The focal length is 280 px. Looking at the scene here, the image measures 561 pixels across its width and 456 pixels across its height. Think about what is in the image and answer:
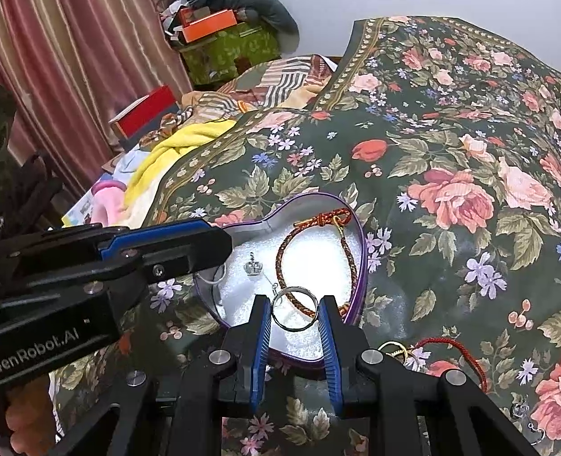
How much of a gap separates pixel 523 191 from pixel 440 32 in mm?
535

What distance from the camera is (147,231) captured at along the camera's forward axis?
4.71 inches

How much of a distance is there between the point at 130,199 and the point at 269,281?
1.247 feet

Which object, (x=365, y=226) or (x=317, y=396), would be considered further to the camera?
(x=365, y=226)

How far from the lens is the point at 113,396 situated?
55 mm

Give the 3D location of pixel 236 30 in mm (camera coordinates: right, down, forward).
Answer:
(-246, -1061, 1197)

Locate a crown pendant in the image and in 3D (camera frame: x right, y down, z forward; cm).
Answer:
[253, 268], at (-1.6, 2.3, 16.0)

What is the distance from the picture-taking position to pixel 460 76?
406 millimetres

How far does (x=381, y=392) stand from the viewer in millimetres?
59

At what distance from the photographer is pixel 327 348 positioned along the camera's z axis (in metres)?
0.085

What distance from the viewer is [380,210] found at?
17.5cm

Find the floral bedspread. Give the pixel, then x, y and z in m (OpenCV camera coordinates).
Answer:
[456,142], at (0.145, -0.072, 0.188)

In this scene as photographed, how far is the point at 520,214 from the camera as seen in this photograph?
0.136 meters

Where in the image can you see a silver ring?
(295, 309)

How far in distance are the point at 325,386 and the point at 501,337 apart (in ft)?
0.347

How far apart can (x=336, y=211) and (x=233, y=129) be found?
0.233 metres

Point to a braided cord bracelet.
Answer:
(346, 250)

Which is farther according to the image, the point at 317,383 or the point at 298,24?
the point at 298,24

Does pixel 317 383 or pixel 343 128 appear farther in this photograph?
pixel 343 128

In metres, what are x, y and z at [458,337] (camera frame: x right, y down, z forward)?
(0.100, 0.061, 0.123)

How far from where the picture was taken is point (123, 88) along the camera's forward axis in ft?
4.383
